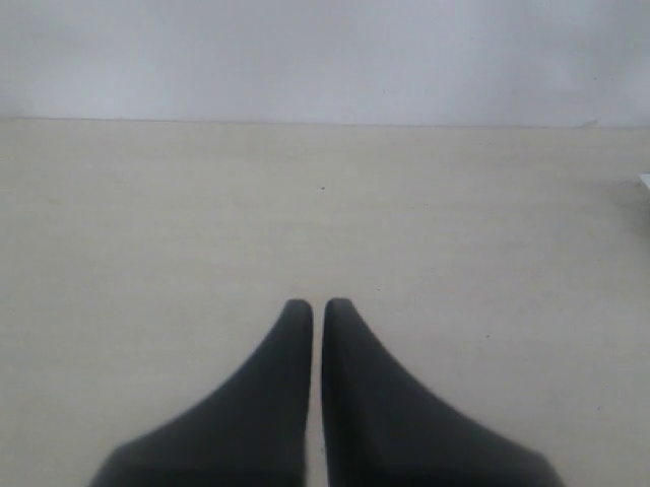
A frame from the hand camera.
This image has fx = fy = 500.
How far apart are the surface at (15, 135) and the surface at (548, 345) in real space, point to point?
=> 62.7cm
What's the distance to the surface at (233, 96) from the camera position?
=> 64.9cm
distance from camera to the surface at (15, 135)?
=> 61.8cm
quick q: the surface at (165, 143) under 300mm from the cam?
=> no
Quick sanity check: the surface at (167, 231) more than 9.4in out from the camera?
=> yes
